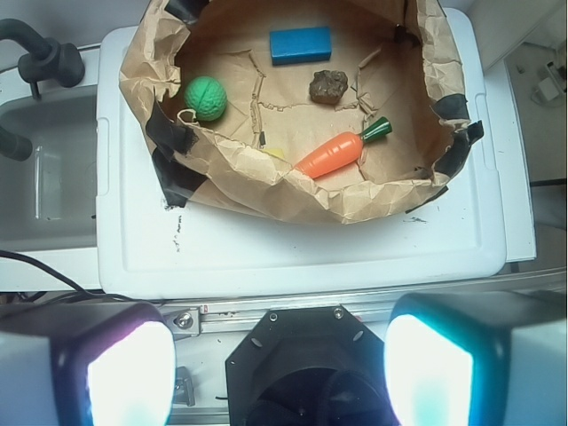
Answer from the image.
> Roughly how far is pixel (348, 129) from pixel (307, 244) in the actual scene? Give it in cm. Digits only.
12.6
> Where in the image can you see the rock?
(329, 86)
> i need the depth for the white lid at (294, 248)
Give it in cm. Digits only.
29.6
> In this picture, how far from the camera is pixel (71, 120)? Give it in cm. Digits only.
32.8
